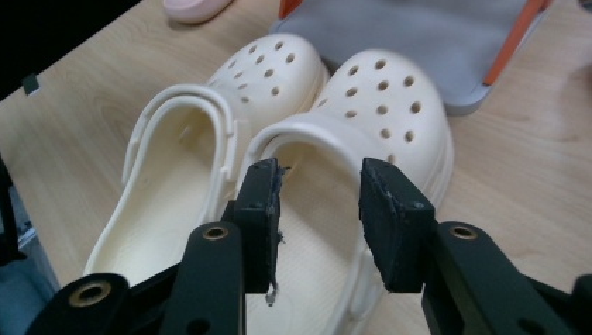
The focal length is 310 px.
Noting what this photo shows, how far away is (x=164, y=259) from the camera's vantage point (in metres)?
0.235

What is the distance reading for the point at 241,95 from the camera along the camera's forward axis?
8.69 inches

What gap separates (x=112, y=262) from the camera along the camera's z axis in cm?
23.4

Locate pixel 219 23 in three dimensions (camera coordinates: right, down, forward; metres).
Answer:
(-0.104, -0.195, 0.411)

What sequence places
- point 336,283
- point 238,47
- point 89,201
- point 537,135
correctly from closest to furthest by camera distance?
1. point 336,283
2. point 537,135
3. point 89,201
4. point 238,47

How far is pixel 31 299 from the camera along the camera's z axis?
0.852ft

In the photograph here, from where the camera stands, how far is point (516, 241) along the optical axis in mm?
199

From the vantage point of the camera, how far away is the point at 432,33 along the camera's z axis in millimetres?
298

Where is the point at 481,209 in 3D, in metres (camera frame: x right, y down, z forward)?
(0.130, 0.029, 0.214)

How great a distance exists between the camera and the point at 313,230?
234mm

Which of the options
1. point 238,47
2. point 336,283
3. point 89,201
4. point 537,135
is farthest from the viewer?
point 238,47

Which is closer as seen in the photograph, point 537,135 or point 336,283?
point 336,283

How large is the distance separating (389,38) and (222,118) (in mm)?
210

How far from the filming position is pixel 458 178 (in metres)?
0.229

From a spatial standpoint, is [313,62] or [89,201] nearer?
[313,62]

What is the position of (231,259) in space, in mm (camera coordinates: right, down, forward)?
(-13, 18, 60)

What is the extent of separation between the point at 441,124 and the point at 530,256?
0.330 feet

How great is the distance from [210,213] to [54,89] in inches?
15.49

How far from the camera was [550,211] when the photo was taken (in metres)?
0.203

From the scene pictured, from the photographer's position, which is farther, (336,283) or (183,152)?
(183,152)

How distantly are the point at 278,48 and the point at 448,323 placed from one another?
0.762 feet

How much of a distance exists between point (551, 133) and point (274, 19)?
12.47 inches

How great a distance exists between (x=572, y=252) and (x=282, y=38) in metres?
0.251
